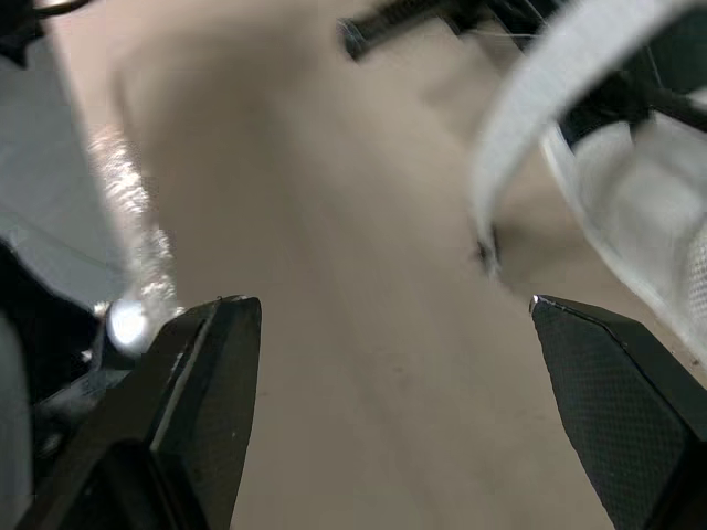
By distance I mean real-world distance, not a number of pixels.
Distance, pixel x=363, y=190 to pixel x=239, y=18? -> 15.4 cm.
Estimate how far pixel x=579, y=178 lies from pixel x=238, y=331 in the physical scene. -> 12.3 cm.
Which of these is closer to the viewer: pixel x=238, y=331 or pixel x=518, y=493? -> Pixel x=238, y=331.
